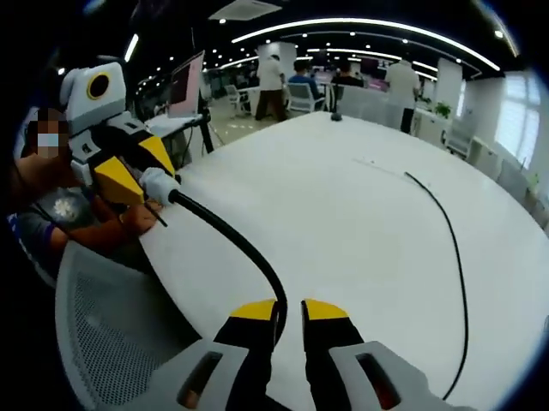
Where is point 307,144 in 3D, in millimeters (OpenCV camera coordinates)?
(88, -245, 611)

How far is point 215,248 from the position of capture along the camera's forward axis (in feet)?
0.967

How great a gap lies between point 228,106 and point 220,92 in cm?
92.9

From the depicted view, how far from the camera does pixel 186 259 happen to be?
278 millimetres

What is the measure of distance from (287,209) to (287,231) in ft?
0.192

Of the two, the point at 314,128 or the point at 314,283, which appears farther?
the point at 314,128

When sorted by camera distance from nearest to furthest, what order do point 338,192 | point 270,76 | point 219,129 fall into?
point 338,192
point 270,76
point 219,129

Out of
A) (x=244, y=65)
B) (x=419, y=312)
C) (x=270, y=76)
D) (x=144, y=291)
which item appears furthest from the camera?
(x=244, y=65)

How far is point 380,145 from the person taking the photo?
2.020 ft

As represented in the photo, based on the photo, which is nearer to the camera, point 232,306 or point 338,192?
point 232,306

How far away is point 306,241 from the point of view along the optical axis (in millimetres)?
299

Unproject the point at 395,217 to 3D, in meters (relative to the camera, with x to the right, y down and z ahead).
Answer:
(0.235, 0.009, 0.329)

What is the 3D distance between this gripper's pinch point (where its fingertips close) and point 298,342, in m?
0.114

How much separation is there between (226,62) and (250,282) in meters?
6.422

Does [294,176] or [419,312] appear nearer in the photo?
[419,312]

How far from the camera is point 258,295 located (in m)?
0.232

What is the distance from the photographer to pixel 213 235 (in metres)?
0.318

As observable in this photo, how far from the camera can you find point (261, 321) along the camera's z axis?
72 mm

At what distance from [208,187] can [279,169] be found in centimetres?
19.4

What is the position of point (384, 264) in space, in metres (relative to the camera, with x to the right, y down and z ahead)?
(0.166, 0.084, 0.254)

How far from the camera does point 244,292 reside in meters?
0.236

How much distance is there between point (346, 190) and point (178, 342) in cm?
44.0

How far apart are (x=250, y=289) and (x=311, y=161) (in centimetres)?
39.7

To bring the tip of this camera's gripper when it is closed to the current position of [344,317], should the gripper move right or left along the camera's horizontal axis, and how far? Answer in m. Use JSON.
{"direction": "right", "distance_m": 0.027}

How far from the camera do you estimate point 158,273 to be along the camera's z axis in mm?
252

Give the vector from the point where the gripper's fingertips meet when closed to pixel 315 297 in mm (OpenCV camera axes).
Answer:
(40, 55, 102)

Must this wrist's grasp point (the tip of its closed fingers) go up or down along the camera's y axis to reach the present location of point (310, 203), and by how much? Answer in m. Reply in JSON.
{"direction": "up", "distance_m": 0.081}
